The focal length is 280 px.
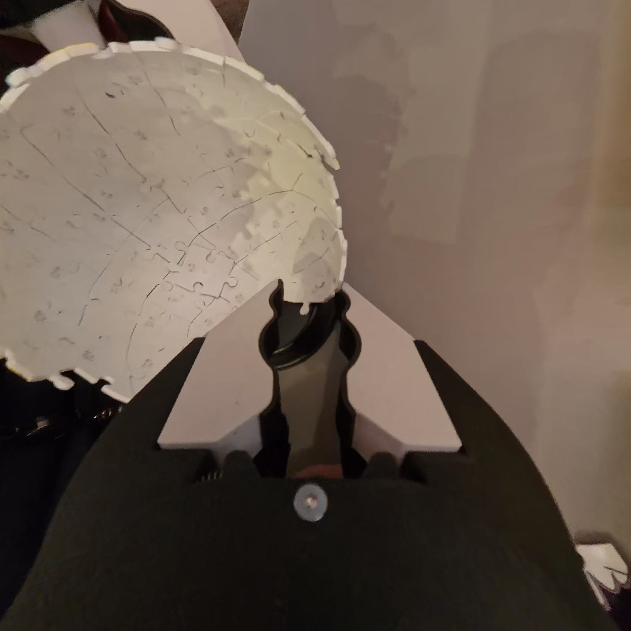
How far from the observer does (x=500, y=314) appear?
13.2cm

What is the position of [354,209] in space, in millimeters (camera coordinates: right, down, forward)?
(24, -64, 166)

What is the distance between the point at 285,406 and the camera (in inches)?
6.43

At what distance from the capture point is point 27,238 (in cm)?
9.7

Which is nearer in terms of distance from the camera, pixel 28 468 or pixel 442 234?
pixel 442 234

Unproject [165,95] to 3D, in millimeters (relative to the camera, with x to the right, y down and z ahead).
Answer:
(-52, -76, 94)

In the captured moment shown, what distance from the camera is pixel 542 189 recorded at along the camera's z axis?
133 millimetres

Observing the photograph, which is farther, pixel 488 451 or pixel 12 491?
pixel 12 491

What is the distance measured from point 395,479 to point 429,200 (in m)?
0.14

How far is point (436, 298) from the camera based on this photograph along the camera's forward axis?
14.3cm

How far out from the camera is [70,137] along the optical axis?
0.09m

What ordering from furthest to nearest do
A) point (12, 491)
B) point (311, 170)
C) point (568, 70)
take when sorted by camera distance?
1. point (12, 491)
2. point (568, 70)
3. point (311, 170)

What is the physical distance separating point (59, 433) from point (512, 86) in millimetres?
349

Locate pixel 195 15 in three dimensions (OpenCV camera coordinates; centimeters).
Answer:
(-4.9, -12.4, 11.2)

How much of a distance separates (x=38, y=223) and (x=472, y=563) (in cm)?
15.4

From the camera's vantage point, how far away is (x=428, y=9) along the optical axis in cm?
16.8

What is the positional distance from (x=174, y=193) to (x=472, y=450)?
0.489ft

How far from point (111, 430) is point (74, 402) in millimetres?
194

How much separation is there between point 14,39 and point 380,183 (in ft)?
0.61

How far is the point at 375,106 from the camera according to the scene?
17.2cm

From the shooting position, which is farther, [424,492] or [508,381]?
[508,381]

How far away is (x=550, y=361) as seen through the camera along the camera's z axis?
0.12 metres

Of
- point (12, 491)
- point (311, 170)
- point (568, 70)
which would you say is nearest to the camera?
point (311, 170)
